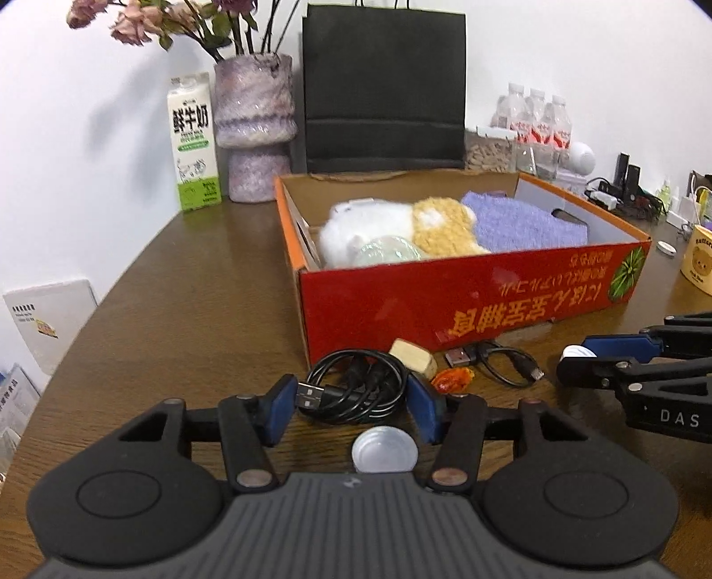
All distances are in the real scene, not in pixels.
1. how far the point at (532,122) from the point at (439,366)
approximately 61.8cm
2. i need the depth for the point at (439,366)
approximately 20.1cm
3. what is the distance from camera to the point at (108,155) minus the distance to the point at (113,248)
approximately -10.5cm
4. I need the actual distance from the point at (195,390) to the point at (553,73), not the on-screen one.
approximately 85.1cm
